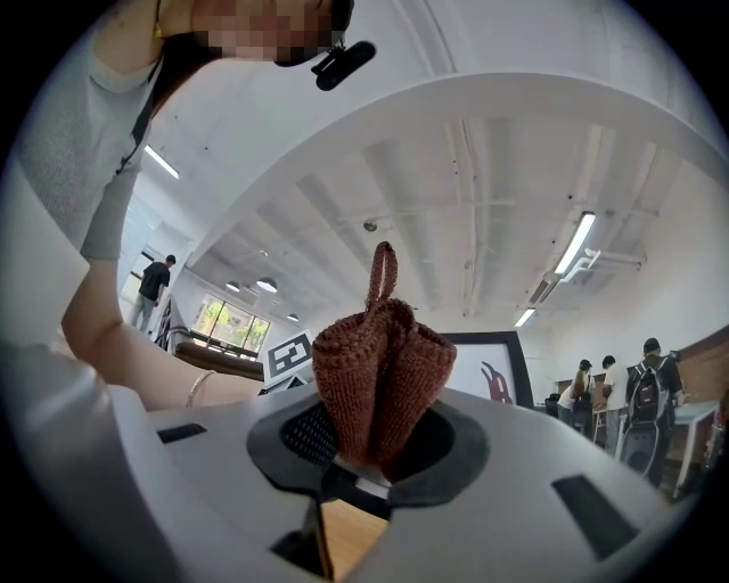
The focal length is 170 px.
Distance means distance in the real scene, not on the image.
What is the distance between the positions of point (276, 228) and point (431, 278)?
4.30m

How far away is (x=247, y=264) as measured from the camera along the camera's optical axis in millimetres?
5817

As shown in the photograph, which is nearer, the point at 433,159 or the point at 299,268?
the point at 433,159

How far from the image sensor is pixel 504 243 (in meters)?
2.64

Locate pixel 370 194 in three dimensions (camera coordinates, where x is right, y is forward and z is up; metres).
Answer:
(0.037, 2.660, 1.685)

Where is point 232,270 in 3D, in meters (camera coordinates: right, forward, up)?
(-5.642, 6.069, 0.993)

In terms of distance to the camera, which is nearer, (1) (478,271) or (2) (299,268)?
(1) (478,271)

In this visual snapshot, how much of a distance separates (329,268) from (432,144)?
4311 mm

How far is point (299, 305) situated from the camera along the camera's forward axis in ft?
27.00

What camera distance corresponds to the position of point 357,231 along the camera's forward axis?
11.784 feet

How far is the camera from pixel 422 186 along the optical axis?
7.453ft

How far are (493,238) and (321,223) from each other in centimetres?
347.9

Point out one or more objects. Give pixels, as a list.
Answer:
- cloth [383, 370]

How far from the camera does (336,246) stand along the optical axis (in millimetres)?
4220

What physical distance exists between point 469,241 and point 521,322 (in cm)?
325.7

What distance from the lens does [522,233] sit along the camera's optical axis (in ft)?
7.58

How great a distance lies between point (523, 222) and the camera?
2.12 meters

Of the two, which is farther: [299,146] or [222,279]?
[222,279]
